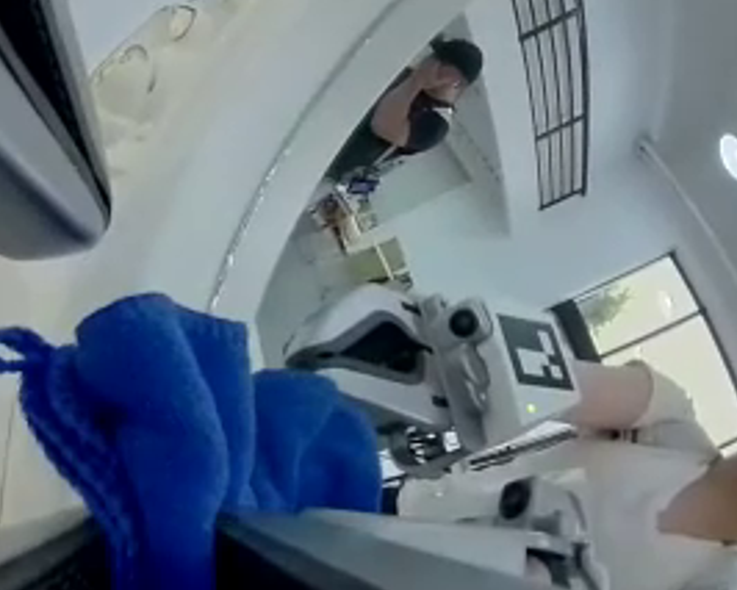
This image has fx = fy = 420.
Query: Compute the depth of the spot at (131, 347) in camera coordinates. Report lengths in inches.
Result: That's 3.2 in.
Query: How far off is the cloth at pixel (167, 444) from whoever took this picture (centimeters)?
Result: Approximately 8.1 cm.
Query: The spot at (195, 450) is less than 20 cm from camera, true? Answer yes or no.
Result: yes
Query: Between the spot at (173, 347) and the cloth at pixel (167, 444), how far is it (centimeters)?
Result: Estimated: 2.2 cm.
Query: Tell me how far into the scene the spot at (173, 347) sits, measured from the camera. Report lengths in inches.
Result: Approximately 3.5 in.
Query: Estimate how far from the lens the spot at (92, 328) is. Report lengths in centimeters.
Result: I'd say 8.1 cm.
